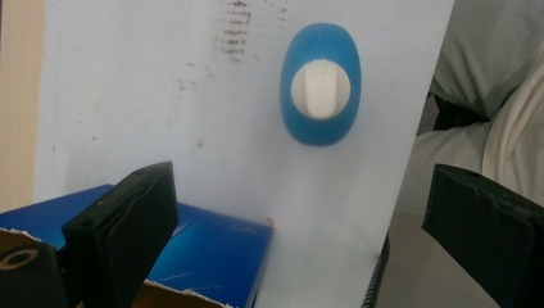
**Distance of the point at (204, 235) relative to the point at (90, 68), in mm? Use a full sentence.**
Between the point at (90, 68) and the point at (204, 235), the distance is 274 millimeters.

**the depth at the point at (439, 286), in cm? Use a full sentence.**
The range from the camera to the point at (439, 286) is 86.4 centimeters.

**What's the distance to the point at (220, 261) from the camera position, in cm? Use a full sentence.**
Measured from the camera, the point at (220, 261) is 27.4 centimeters away.

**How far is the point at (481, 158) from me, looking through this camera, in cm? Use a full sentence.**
The depth of the point at (481, 158) is 42.7 centimeters.

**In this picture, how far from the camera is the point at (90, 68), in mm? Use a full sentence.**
The point at (90, 68) appears at a camera distance of 373 millimeters.

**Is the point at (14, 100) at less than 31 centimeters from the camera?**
No.

